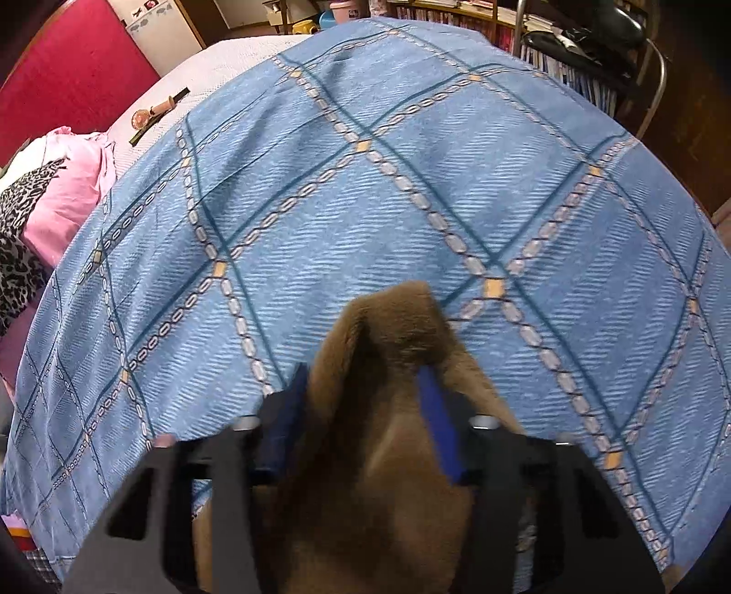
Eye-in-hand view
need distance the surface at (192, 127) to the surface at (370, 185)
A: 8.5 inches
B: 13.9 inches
A
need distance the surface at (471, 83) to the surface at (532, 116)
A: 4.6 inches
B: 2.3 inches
B
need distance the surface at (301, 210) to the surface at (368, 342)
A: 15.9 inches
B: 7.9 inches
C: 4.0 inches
C
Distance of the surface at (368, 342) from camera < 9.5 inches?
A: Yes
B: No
A
